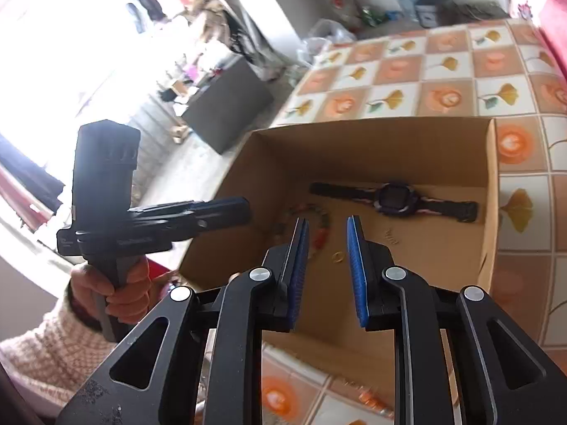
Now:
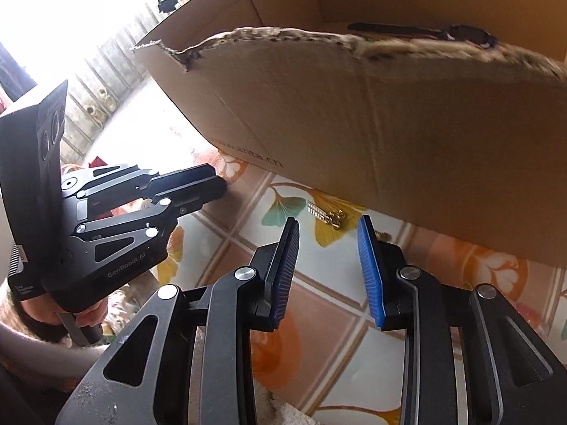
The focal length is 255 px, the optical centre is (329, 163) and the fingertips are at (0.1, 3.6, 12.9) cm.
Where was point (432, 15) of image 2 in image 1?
[369, 172]
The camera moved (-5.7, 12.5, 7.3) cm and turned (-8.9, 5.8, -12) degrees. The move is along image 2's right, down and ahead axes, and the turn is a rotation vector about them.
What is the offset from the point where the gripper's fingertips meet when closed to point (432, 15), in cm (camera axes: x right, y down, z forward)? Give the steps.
In image 1: (369, 172)
Lens distortion: too large to triangulate
Estimated depth ≈ 21.9 cm
Right of the camera ≈ 10.8 cm
Down from the camera ≈ -15.5 cm
From the fingertips = (right, down, depth) - fingertips = (10.8, -15.5, 21.9) - (0.1, 3.6, 12.9) = (10.7, -19.1, 9.0) cm
If I closed now, would that point be between the fingertips? no
